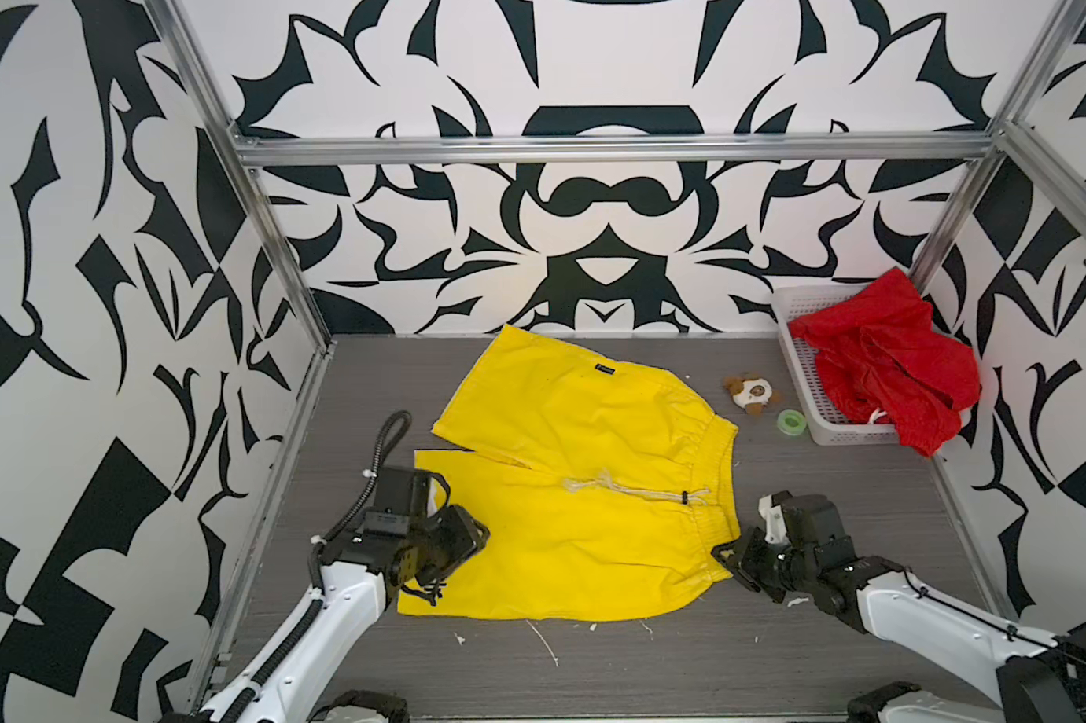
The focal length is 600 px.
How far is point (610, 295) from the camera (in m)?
1.205
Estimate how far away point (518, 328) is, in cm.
125.6
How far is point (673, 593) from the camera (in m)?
0.874
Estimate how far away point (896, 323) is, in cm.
113.5
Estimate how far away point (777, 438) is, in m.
1.104
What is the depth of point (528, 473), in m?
1.022
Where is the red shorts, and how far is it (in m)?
(880, 350), 1.068 m
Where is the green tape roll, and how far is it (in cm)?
(793, 422), 109.8 cm
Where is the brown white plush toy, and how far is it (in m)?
(752, 394), 1.109 m
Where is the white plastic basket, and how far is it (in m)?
(796, 302), 1.199 m
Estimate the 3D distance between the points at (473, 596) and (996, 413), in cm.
88.6
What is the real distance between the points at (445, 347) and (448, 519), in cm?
55.7
